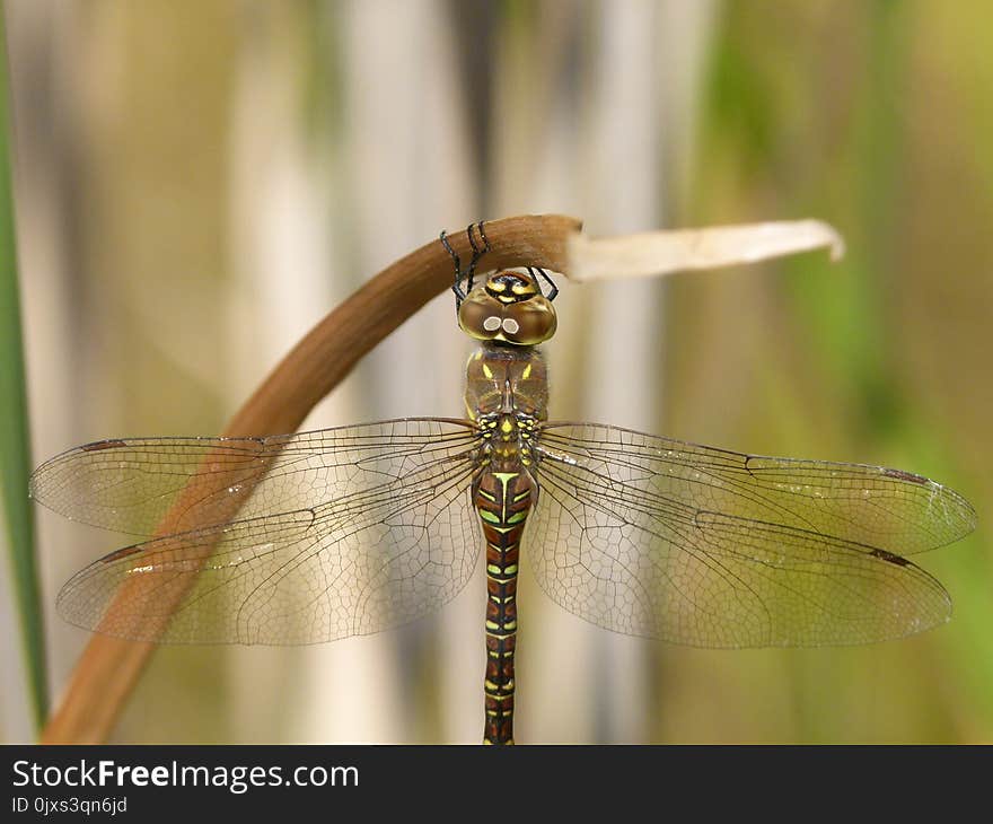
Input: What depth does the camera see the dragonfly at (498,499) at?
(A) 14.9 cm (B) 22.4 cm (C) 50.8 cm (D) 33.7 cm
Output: (A)
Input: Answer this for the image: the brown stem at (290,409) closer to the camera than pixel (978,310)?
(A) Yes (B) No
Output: (A)
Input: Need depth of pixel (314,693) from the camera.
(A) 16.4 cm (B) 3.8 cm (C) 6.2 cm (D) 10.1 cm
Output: (A)
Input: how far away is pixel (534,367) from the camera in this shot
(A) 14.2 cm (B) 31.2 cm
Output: (A)
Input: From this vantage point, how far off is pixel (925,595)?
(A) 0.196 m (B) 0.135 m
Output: (B)
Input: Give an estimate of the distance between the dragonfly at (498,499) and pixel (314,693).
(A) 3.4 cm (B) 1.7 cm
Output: (A)
